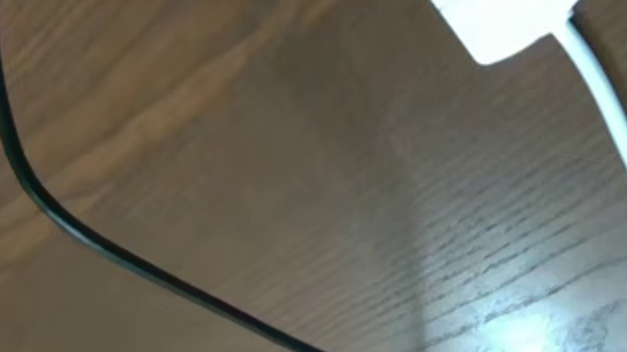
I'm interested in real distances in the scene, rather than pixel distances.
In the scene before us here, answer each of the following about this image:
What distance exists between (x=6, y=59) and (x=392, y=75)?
0.703ft

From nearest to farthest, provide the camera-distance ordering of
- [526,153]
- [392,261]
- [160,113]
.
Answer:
[526,153]
[392,261]
[160,113]

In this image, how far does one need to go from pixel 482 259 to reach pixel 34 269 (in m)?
0.263

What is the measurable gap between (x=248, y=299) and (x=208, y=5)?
0.151 m

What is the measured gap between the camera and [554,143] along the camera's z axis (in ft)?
0.895

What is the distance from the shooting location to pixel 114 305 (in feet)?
1.244

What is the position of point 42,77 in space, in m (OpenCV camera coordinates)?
(-0.144, -0.053, 0.354)

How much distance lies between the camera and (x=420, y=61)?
28.3 centimetres

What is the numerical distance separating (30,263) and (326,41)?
0.230 meters

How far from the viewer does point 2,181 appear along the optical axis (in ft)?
1.257

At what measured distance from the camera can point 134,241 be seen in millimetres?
362

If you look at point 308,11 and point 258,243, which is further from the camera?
point 258,243

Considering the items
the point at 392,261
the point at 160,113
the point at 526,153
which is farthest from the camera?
the point at 160,113

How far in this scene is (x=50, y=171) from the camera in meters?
0.369

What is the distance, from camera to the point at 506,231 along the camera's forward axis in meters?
0.290

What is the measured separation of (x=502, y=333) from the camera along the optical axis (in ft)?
0.995

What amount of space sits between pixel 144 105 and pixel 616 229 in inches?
9.20

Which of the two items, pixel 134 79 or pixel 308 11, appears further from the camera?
pixel 134 79

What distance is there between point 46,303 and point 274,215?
0.550 feet

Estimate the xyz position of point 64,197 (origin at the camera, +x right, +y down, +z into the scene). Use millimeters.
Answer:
(-139, 12, 371)

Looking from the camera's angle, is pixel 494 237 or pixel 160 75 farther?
pixel 160 75

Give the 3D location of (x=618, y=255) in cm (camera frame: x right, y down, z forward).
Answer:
(13.3, 3.4, 27.5)

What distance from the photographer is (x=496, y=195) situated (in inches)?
11.30
